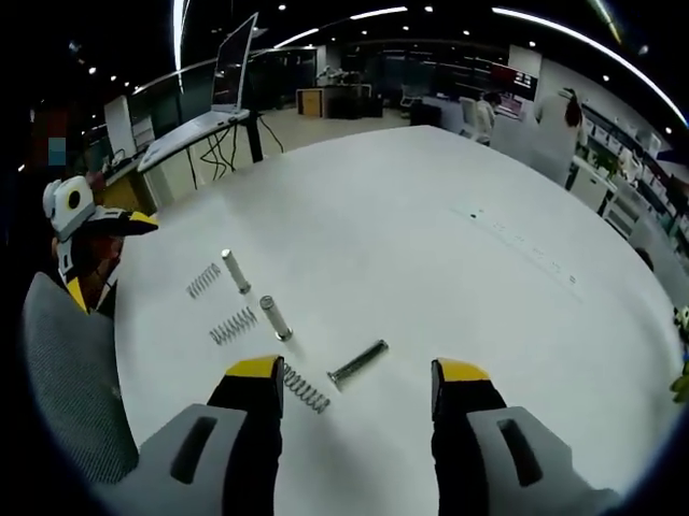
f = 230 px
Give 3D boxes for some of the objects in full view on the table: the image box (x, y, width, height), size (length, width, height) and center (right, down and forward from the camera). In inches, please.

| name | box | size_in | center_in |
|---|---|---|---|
| metal bolt | [259, 296, 34, 46] | [0.6, 0.4, 2.3] | [-2.3, 2.2, 7.4] |
| metal bolt | [221, 249, 30, 46] | [0.5, 0.3, 2.3] | [-4.6, 0.7, 9.0] |

